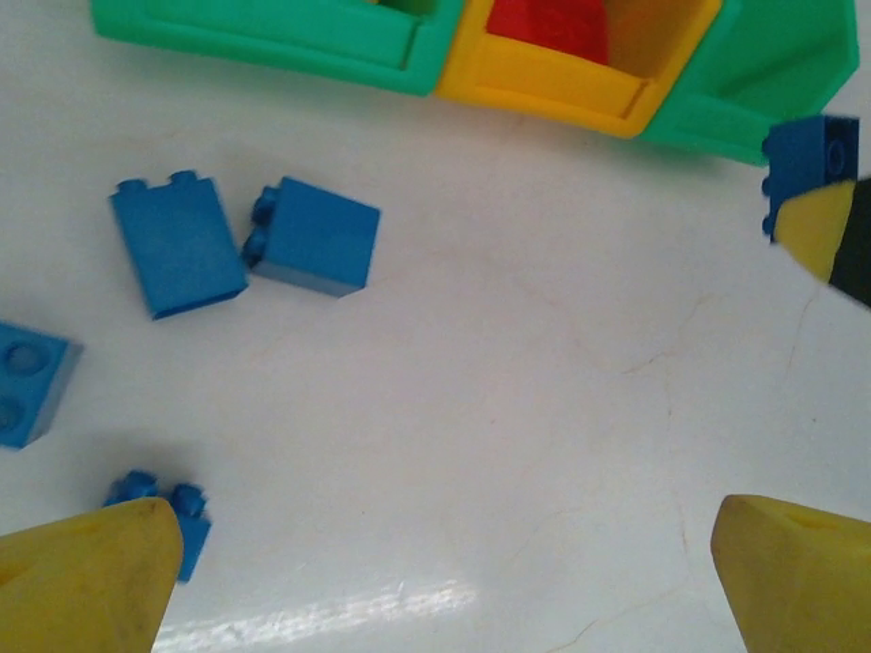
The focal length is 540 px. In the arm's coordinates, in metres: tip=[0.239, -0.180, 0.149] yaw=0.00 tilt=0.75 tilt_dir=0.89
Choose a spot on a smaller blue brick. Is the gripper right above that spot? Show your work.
Smaller blue brick: pixel (37, 361)
Going straight down, the gripper lands at: (273, 448)
Gap right in the image ≈ -0.073 m
Gap up in the image ≈ 0.032 m
Image right, in the arm's axes = (cos(yaw), sin(yaw)) = (cos(0.00), sin(0.00)) = (1.000, 0.000)
Image up, in the arm's axes = (-sin(yaw), cos(yaw)) = (0.000, 1.000)
Move = gap right × image right + gap up × image up = -0.073 × (1.000, 0.000) + 0.032 × (0.000, 1.000) = (-0.073, 0.032) m
Target = tip + move = (0.239, -0.180) + (-0.073, 0.032) = (0.166, -0.148) m
Distance to move = √((-0.073)² + 0.032²) = 0.080 m
Lined up (within 0.02 m)? 0.080 ≥ 0.02, so no
